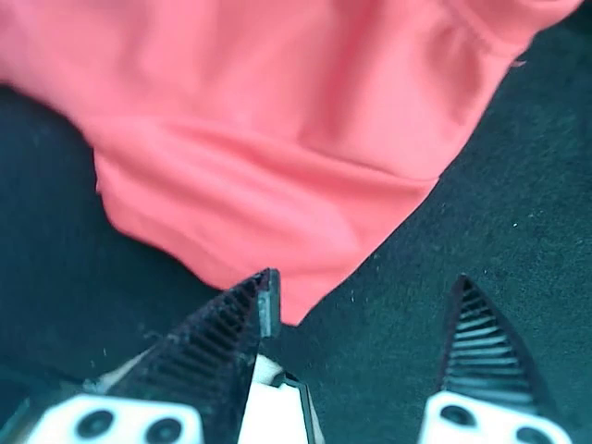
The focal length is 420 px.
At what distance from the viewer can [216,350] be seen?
98mm

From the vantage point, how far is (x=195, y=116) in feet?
0.543

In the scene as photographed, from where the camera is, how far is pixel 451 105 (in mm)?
172

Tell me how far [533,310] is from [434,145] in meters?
0.106

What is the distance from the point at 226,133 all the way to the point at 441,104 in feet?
0.292

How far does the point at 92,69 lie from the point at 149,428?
0.150m

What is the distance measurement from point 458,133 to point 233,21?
0.102m

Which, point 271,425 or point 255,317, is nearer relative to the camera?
point 255,317

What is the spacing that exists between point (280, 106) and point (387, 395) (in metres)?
0.167

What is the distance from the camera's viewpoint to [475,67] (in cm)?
16.7

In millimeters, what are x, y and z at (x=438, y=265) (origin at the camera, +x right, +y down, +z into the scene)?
(66, 21, 205)

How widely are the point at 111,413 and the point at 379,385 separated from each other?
0.182 meters

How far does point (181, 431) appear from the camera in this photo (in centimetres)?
7.3

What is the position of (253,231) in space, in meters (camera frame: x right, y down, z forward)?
(-0.021, 0.004, 0.173)

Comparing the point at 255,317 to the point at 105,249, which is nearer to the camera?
the point at 255,317

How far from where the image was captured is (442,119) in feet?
0.571

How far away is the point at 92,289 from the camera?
8.19 inches

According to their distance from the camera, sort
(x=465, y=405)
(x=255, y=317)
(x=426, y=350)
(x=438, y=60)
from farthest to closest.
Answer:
(x=426, y=350) > (x=438, y=60) > (x=255, y=317) > (x=465, y=405)

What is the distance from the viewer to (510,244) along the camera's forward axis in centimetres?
20.1

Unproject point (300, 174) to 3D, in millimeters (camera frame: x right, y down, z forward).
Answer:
(-2, -20, 171)

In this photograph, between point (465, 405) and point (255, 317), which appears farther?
point (255, 317)

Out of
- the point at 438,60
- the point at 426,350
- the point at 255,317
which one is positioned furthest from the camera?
the point at 426,350

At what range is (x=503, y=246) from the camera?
201 millimetres
